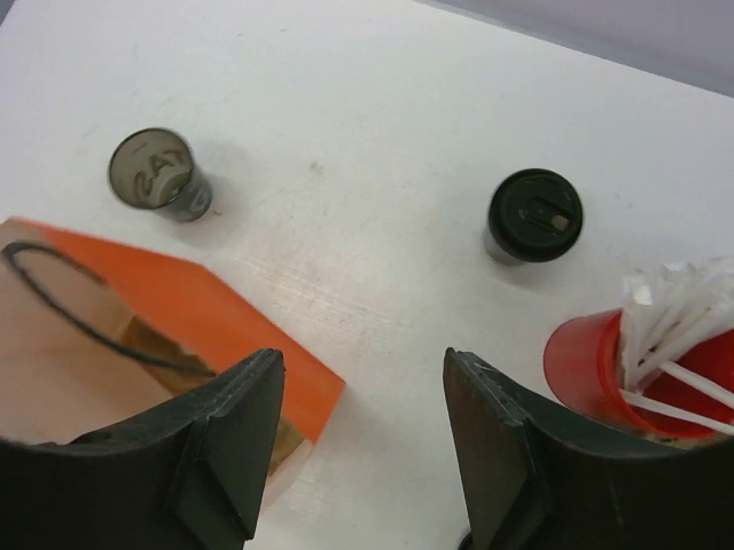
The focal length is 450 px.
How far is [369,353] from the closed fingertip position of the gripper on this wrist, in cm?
35.6

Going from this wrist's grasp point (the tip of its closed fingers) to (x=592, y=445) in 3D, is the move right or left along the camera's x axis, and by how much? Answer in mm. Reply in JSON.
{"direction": "right", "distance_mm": 34}

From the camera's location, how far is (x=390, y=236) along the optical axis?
20.56 inches

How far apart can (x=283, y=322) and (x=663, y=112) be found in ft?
1.684

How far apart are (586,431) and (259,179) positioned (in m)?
0.516

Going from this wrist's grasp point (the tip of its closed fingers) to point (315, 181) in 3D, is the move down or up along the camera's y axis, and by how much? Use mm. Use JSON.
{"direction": "up", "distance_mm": 128}

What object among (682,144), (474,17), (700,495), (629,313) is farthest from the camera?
(474,17)

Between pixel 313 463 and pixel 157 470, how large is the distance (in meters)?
0.459

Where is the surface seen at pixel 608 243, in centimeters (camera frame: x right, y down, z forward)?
(27.7, -3.4, 50.9)

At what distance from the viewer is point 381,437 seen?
481 mm

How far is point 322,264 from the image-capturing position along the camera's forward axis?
1.706 ft

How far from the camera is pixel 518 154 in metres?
0.534

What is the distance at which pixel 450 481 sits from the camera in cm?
47.0

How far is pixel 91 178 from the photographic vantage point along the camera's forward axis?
1.815 ft

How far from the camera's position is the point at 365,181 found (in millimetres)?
536

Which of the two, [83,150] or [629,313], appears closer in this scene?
[629,313]

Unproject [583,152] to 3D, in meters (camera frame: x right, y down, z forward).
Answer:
(0.258, -0.143, 0.530)

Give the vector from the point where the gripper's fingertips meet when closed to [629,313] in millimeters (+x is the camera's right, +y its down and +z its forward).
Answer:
(189, 9, 167)

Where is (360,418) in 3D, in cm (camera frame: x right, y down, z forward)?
(-0.4, 15.7, 48.6)

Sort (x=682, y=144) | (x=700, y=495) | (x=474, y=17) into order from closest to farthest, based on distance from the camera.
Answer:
(x=700, y=495), (x=682, y=144), (x=474, y=17)

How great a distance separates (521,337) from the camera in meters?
0.494

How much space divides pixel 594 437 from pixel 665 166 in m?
0.574

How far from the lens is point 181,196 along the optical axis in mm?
449

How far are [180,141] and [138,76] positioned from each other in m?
0.199

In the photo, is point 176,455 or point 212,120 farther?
point 212,120

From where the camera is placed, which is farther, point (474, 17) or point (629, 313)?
point (474, 17)

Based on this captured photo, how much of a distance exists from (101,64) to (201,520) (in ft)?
2.220
